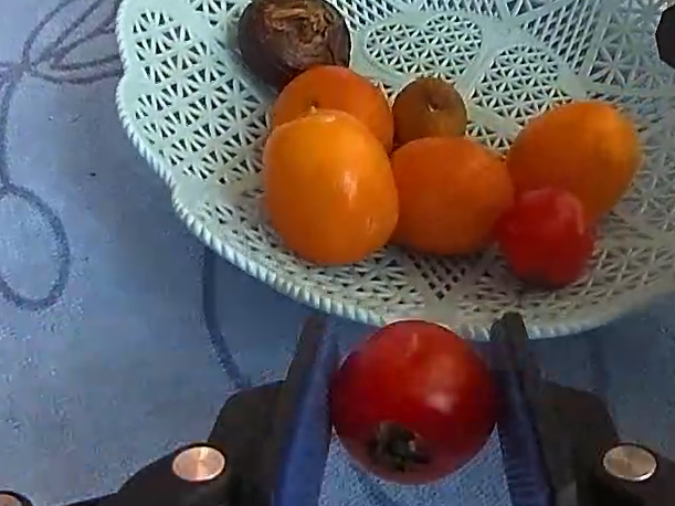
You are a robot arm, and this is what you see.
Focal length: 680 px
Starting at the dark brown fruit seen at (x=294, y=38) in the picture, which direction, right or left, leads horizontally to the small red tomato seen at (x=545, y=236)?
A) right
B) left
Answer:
A
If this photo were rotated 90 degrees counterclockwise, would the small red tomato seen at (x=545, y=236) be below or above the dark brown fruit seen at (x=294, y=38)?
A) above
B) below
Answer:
A
